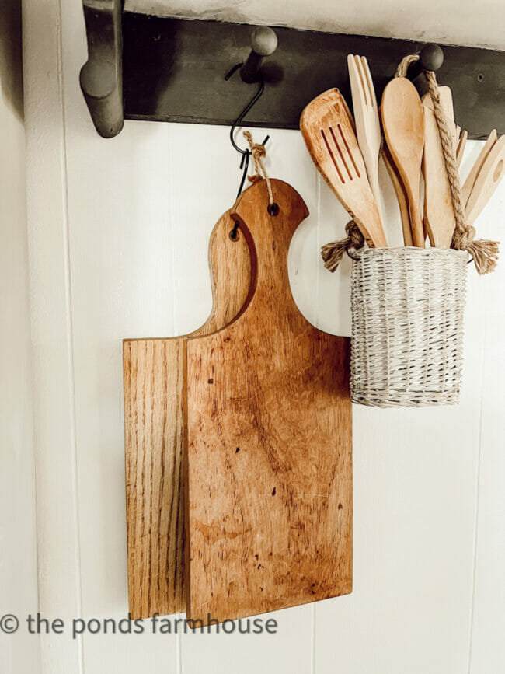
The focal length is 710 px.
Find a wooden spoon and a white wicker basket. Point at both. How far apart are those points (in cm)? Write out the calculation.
Wooden spoon: pixel (405, 142), depth ≈ 71.0 cm
White wicker basket: pixel (408, 326), depth ≈ 67.0 cm
Gap across the image ≈ 18.5 cm
Depth gap = 71.0 - 67.0 = 4.0 cm
Distance = √(gap across the image² + depth gap²) = √(18.5² + 4.0²) = 18.9 cm
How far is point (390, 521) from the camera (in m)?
0.837
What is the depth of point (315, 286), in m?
0.791
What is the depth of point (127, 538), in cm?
72.8
